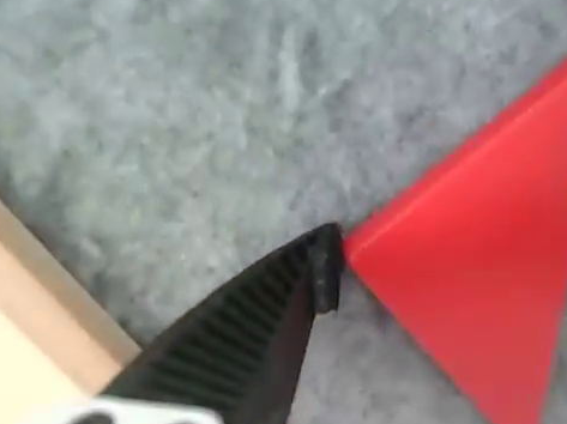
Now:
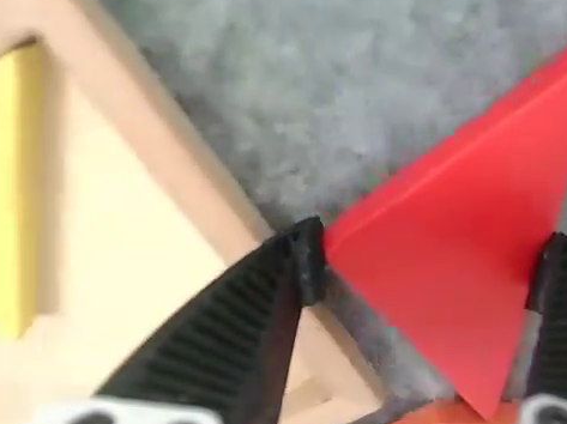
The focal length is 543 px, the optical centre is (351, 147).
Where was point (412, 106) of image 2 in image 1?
[261, 212]
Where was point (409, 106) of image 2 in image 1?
[258, 213]
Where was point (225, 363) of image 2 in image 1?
on the gripper
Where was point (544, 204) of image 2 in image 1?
moved
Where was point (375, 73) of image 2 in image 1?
[219, 184]
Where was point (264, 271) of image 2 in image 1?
on the gripper
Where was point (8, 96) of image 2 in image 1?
out of view
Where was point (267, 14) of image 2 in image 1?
[103, 137]
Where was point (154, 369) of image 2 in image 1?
on the gripper
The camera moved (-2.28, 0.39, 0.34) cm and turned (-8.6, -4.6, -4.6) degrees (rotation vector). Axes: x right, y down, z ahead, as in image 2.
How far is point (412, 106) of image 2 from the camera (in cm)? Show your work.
In image 1: (261, 212)
Lens distortion: small
With the camera's turn undone = (261, 212) rotated by (8.6, 4.6, 4.6) degrees = (304, 124)
Disparity in x = 304 - 412 = -108 px
Pixels from centre = 304 - 351 = -47 px
Depth = (focal length * move right - pixels from centre * move ahead) / disparity = (543 * (-2.28) - (-47) * 0.34) / (-108) = (-1238.04 - (-15.98)) / (-108) = -1222.06 / (-108) = 11.3 cm
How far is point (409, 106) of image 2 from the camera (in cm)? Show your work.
In image 1: (258, 213)
Lens distortion: small
With the camera's turn undone = (258, 213) rotated by (8.6, 4.6, 4.6) degrees = (301, 125)
Disparity in x = 301 - 409 = -108 px
Pixels from centre = 301 - 351 = -50 px
Depth = (focal length * move right - pixels from centre * move ahead) / disparity = (543 * (-2.28) - (-50) * 0.34) / (-108) = (-1238.04 - (-17)) / (-108) = -1221.04 / (-108) = 11.3 cm
